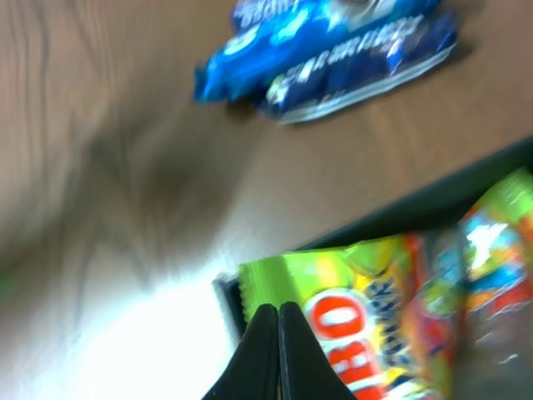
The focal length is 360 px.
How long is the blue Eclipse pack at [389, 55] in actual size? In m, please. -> In real life, the blue Eclipse pack at [389, 55] is about 0.13 m long.
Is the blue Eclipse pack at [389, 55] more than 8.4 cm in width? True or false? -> false
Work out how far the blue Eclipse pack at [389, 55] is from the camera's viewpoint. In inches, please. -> From the viewpoint of this photo, the blue Eclipse pack at [389, 55] is 9 in away.
